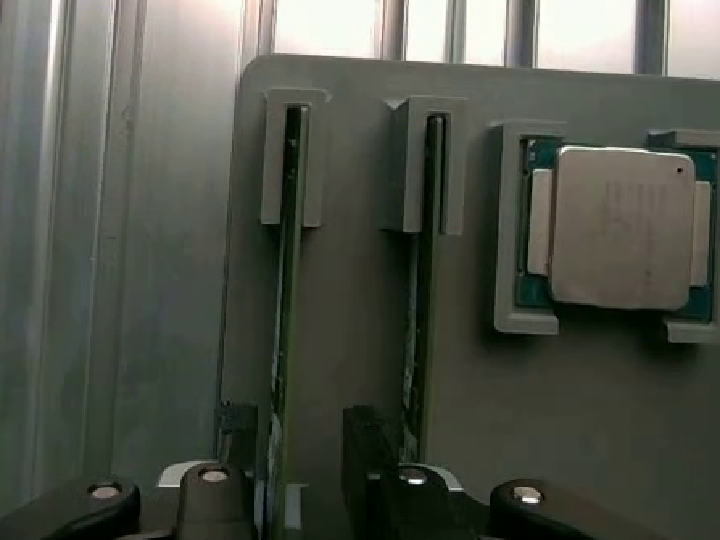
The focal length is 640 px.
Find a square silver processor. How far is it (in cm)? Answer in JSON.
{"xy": [622, 200], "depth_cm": 16.9}
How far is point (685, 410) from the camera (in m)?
0.180
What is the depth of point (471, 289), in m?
0.181
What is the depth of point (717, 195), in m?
0.172
